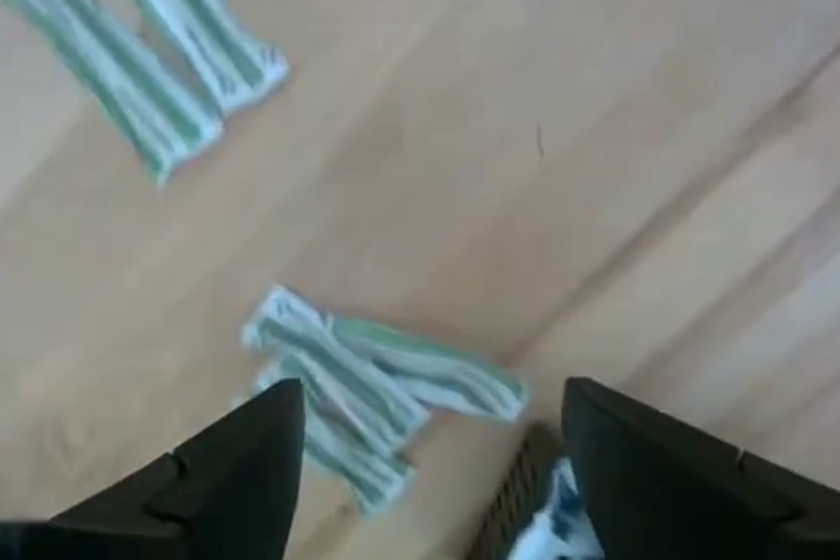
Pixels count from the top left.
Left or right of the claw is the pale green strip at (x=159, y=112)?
left

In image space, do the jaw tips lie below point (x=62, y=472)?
no

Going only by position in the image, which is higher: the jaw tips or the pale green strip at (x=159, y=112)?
the pale green strip at (x=159, y=112)

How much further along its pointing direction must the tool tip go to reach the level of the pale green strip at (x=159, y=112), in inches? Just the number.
5

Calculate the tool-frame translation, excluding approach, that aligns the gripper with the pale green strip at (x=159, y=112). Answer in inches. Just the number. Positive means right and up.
[-4, 2]

